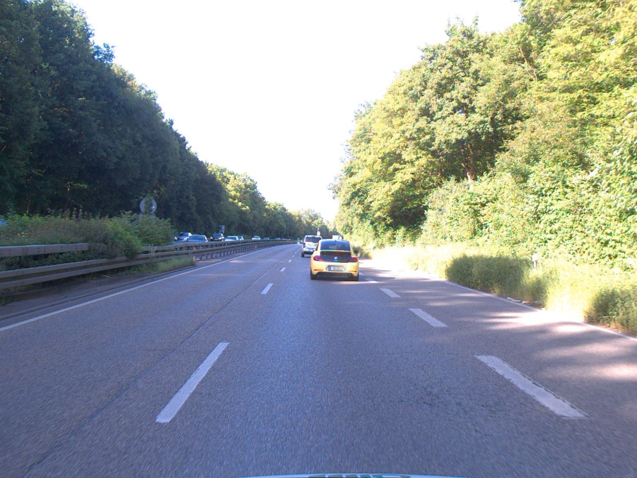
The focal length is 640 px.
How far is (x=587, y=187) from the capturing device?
22.7 m

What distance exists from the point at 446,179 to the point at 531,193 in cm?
2776

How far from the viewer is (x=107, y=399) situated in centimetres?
597

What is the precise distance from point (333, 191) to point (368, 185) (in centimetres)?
2084

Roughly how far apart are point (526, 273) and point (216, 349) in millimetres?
11415

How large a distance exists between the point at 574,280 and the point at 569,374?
25.7 ft

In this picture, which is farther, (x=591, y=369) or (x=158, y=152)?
(x=158, y=152)

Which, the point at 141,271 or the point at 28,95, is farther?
the point at 28,95

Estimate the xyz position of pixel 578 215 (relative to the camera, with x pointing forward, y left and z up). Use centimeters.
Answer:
(2249, -914, 78)

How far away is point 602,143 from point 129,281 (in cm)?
1920

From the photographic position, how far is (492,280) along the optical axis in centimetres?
2043

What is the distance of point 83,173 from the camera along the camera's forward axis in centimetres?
6475

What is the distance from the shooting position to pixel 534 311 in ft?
47.6

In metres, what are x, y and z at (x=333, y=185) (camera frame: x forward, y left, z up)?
(76.25, -1.78, 6.06)

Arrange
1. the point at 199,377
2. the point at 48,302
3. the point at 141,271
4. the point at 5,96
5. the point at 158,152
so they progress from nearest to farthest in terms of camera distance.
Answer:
the point at 199,377 < the point at 48,302 < the point at 141,271 < the point at 5,96 < the point at 158,152

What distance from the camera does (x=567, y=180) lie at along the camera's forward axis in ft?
77.2

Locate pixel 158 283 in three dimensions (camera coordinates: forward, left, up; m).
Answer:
(19.37, 4.81, -1.27)

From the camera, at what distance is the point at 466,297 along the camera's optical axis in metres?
17.6

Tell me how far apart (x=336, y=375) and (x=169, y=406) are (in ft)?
6.89

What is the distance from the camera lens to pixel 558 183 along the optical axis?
2356 cm

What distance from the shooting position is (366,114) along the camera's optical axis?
69.3 m

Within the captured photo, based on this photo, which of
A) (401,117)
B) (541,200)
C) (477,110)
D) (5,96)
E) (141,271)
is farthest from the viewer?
(401,117)

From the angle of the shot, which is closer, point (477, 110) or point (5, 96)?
point (477, 110)
